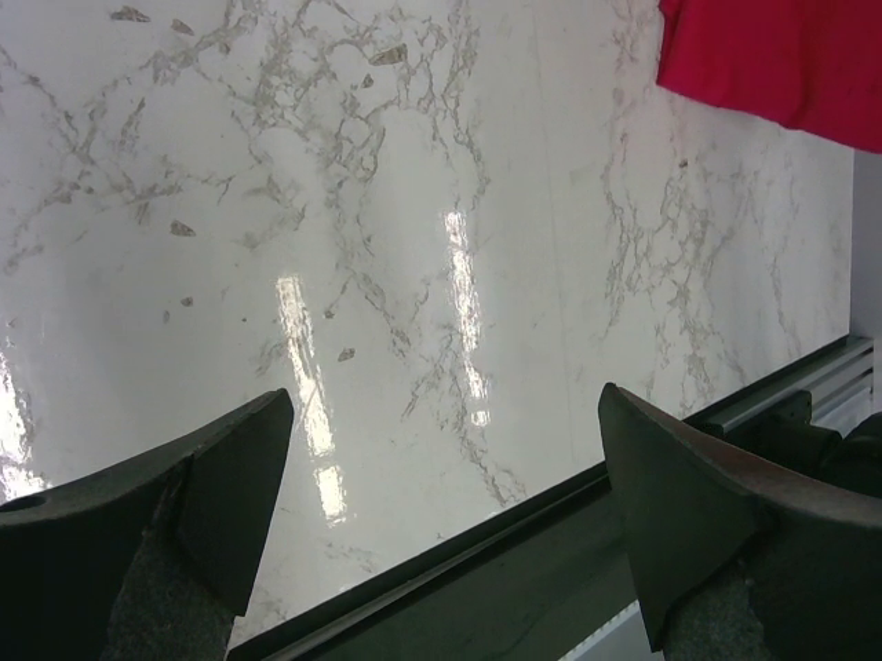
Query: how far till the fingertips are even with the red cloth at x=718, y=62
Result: 365 millimetres
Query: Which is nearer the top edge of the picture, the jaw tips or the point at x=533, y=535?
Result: the jaw tips
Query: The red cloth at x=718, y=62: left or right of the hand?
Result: right
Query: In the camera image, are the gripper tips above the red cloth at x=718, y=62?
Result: no
